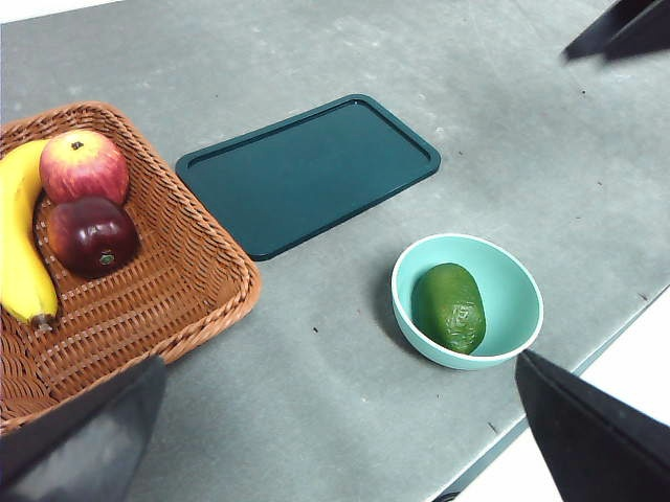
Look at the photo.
Operator: what depth is the dark tray near (x=309, y=173) at
[m]
Robot: That's 0.51 m.
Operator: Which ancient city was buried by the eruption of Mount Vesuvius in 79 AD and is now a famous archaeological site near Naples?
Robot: The ancient city was Pompeii.
Operator: Which is farther from the spot the photo was taken from, the banana near (x=19, y=234) or the point at (x=245, y=41)?
Robot: The more distant is the point at (x=245, y=41).
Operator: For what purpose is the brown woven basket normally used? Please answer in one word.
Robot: Storage
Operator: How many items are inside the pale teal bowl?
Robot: There is one item inside the pale teal bowl.
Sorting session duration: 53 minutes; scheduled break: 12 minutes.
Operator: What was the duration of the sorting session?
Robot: 53 minutes
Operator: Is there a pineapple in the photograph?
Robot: No, there is not.
Operator: Estimate the distance between the camera and the point at (x=377, y=365). [m]
Robot: Looks like 0.39 m.
